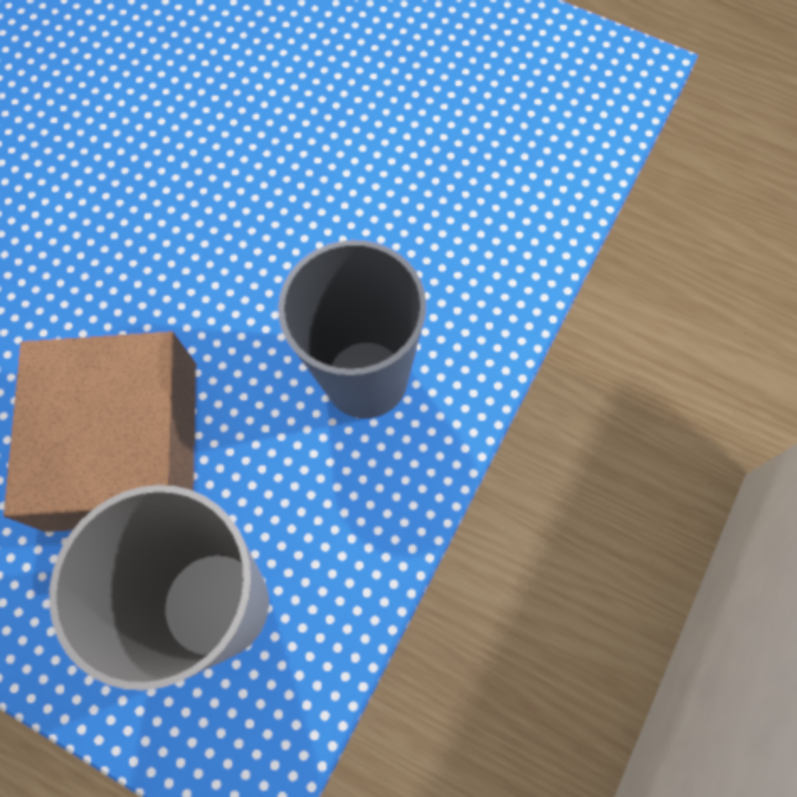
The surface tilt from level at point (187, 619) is 0 deg.
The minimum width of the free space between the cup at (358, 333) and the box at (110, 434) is 73 mm.
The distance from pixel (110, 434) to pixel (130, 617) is 97 mm.
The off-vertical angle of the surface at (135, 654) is 7 deg.
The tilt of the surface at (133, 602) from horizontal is 83 deg.
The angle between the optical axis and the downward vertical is 19 deg.
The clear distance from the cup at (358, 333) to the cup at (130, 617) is 79 mm.
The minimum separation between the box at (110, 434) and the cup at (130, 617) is 14 mm.
